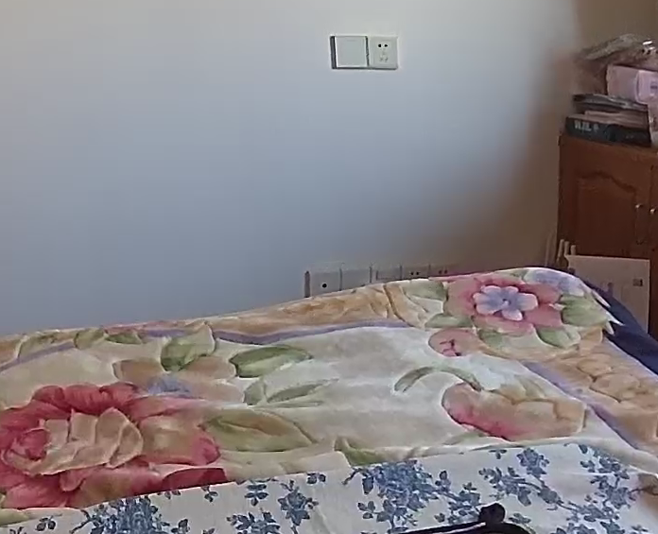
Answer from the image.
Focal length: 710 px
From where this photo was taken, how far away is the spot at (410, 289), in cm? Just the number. 110.4
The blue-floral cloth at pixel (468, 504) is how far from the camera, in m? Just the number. 0.567
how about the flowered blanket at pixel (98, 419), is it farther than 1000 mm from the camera nope
